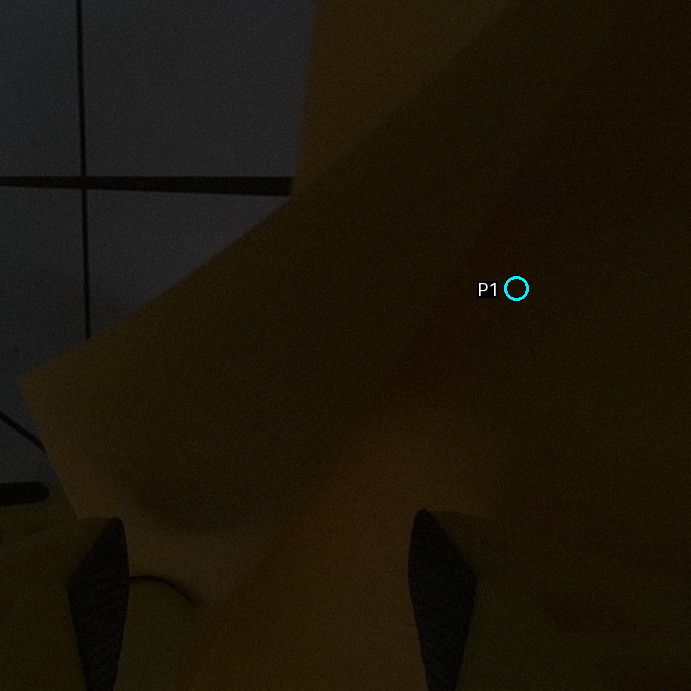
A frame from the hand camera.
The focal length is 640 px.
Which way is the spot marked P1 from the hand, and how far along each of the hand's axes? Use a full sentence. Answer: In gripper coordinates, the offset from the fingertips to the spot marked P1 is 4 centimetres right, 3 centimetres up and 2 centimetres forward.
